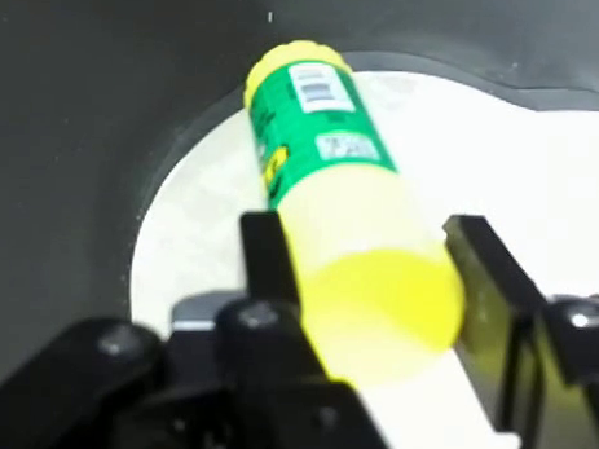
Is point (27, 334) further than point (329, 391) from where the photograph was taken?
Yes

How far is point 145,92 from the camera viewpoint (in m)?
0.283

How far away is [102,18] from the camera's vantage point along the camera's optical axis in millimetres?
271

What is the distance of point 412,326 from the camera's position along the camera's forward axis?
0.556 ft

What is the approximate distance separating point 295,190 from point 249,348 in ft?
0.226

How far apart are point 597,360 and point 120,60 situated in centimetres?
19.1

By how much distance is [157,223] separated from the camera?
0.922 ft

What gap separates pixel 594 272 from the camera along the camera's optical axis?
0.306 meters

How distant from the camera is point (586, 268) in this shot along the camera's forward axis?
1.002 feet

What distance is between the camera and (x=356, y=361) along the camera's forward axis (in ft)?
0.560

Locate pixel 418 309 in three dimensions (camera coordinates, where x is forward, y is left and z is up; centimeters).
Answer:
(16.8, -2.0, -1.5)

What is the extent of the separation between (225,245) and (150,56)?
61 mm

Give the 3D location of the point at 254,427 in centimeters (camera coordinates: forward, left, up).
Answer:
(10.1, 0.5, -2.1)

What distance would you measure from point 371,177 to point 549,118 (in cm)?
11.4

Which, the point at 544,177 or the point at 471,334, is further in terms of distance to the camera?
the point at 544,177

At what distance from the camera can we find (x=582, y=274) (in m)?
0.306

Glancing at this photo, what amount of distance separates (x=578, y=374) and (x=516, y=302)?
26 millimetres

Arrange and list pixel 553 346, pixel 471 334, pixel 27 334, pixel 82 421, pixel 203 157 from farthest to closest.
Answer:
pixel 27 334 > pixel 203 157 > pixel 471 334 > pixel 553 346 > pixel 82 421

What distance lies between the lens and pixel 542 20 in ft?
0.943

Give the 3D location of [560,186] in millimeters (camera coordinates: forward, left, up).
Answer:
(291, -77, 11)

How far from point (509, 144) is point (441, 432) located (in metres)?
0.106

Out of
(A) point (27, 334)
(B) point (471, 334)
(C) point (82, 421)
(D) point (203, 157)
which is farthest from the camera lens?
(A) point (27, 334)
